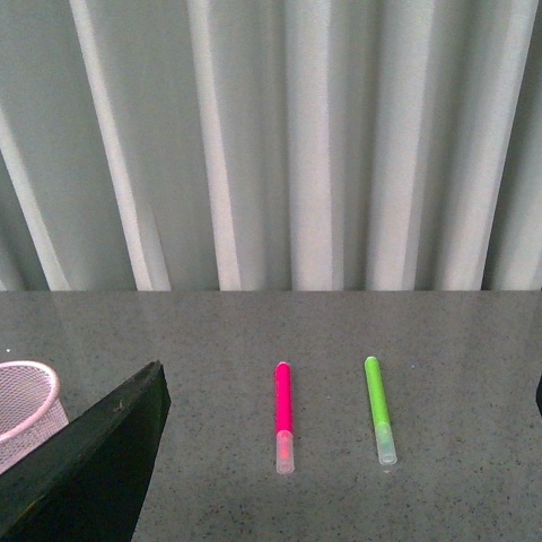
### How far must the end effector travel sideways and vertically to aim directly at the pink pen?
Left 1.3 inches and down 10.3 inches

### The pink pen — how far ahead of the fingertips along the approach axis?
9.3 inches

